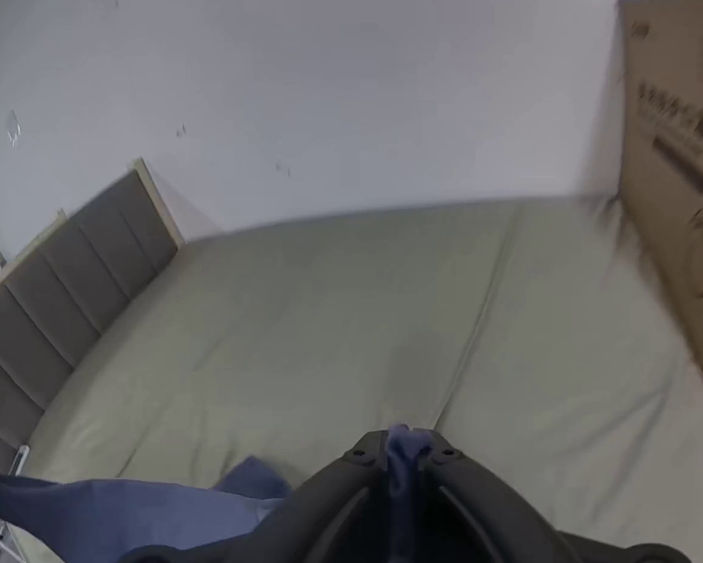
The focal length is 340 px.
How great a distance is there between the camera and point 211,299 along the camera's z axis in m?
0.850

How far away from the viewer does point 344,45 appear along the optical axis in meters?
0.708

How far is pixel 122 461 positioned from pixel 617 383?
83.6 cm

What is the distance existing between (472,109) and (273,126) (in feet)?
1.779

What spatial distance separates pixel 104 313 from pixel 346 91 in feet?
3.290

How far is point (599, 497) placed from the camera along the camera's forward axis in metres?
0.257

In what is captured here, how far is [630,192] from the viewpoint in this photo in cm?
59.8

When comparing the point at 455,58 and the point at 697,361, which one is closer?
the point at 697,361

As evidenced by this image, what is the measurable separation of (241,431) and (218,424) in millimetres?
55

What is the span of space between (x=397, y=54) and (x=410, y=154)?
259 millimetres

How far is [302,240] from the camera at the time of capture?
936mm

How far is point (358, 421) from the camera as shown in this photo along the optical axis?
17.71 inches

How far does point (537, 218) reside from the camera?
2.294 feet

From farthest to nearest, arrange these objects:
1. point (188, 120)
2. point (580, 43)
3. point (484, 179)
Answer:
point (188, 120) → point (484, 179) → point (580, 43)

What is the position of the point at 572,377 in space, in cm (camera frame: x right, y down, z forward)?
(29.7, 13.0, 38.5)

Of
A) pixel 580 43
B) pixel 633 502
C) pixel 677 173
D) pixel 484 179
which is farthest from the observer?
pixel 484 179

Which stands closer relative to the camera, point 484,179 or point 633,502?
point 633,502

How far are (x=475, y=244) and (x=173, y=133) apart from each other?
1029mm

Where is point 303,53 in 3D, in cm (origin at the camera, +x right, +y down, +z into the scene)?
(-13.8, -57.4, 74.7)

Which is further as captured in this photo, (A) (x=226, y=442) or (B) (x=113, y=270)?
(B) (x=113, y=270)

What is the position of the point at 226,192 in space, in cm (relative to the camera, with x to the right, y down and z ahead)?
(-43.0, -30.1, 110.8)

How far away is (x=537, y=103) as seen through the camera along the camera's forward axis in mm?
650

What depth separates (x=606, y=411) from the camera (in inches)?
12.99
